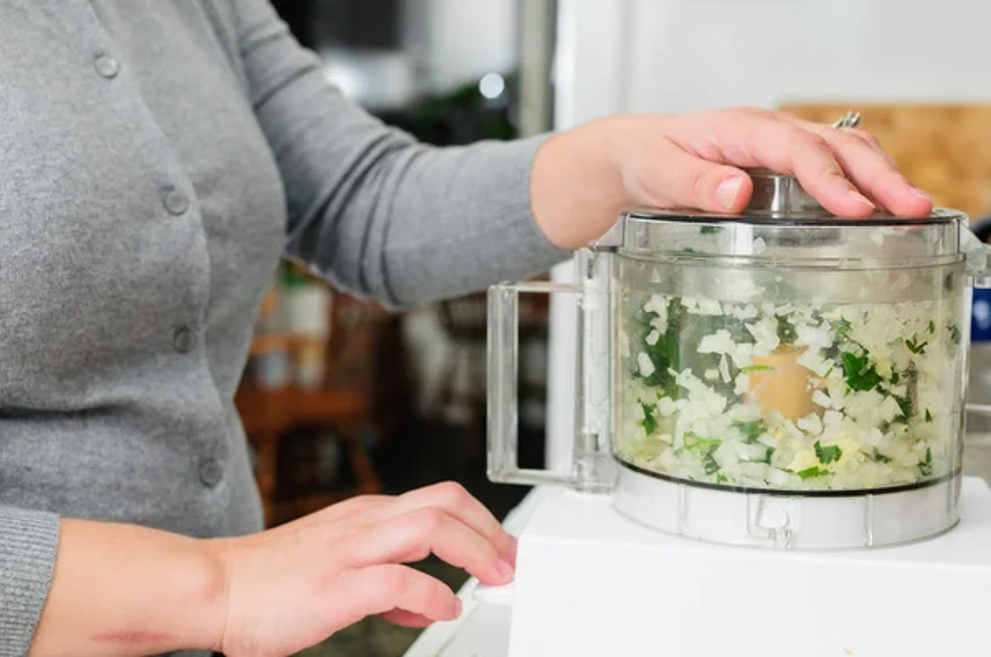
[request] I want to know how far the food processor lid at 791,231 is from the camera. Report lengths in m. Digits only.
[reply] 0.85
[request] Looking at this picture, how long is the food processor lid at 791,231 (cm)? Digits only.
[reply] 18
